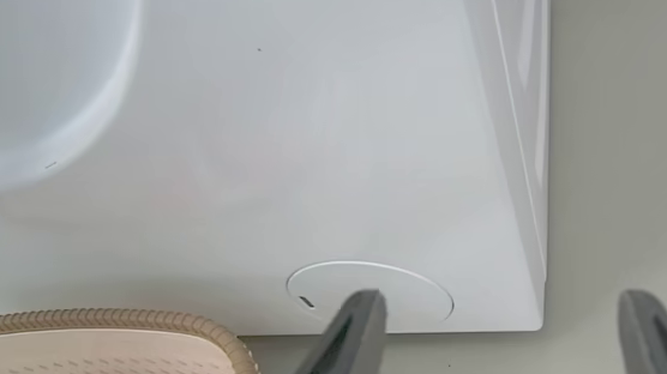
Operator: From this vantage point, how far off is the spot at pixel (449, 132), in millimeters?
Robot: 266 millimeters.
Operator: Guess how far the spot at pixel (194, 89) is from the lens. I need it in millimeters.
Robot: 280 millimeters.
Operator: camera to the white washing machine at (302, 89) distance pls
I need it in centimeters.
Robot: 26.6 centimeters.
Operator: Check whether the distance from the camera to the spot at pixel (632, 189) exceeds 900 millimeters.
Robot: No.
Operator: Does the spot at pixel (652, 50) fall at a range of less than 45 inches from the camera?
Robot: Yes.
